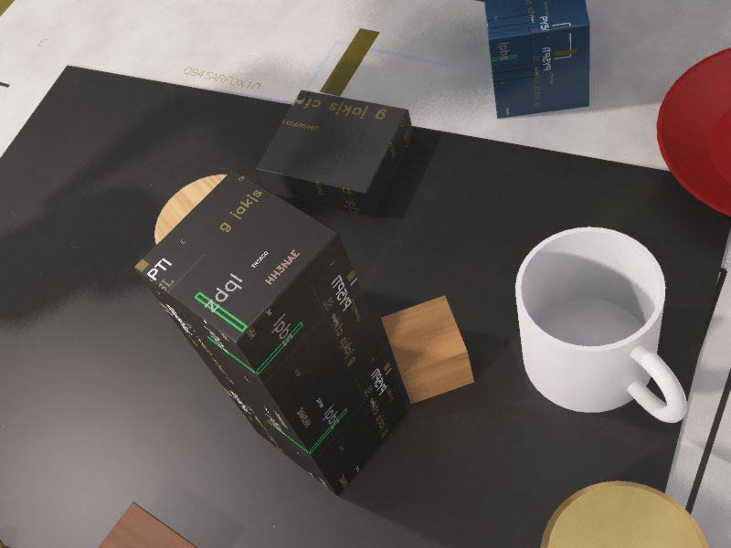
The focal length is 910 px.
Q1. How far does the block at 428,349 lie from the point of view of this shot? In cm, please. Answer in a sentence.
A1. As far as I can tell, the block at 428,349 is 54.1 centimeters from the camera.

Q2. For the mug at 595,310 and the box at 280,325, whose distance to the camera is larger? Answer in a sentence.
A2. Checking the mug at 595,310 against the box at 280,325, the farther from the camera turns out to be the mug.

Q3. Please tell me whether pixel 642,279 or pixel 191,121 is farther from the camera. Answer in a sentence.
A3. Of pixel 642,279 and pixel 191,121, the more remote from the camera is pixel 191,121.

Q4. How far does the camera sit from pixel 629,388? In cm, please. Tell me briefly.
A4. In camera coordinates, pixel 629,388 has a depth of 52.5 centimeters.

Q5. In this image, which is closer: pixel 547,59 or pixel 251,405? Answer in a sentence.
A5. Of pixel 547,59 and pixel 251,405, the camera is closer to pixel 251,405.

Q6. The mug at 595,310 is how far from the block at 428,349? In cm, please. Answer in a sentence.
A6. A string stretched from the block at 428,349 to the mug at 595,310 would measure 11.5 centimeters.

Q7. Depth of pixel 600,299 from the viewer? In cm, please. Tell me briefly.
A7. Pixel 600,299 sits 57.8 centimeters from the camera.

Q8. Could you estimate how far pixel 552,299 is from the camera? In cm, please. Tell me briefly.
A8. The camera's distance to pixel 552,299 comes out to 57.3 centimeters.

